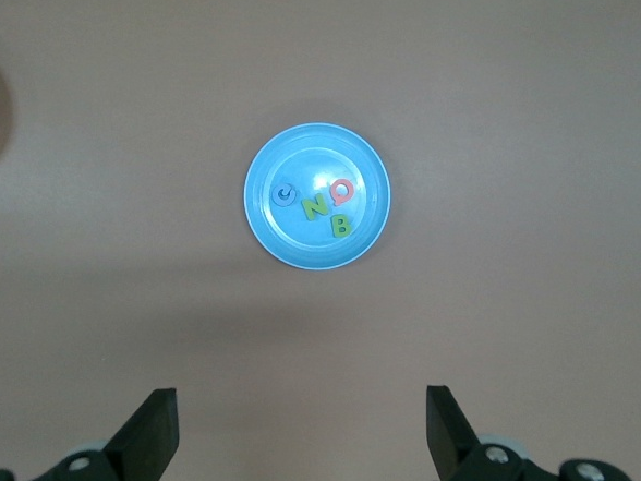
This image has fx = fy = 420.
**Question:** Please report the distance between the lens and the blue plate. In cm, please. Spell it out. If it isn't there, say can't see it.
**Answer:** fifty-eight centimetres

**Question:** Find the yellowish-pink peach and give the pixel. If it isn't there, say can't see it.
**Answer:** can't see it

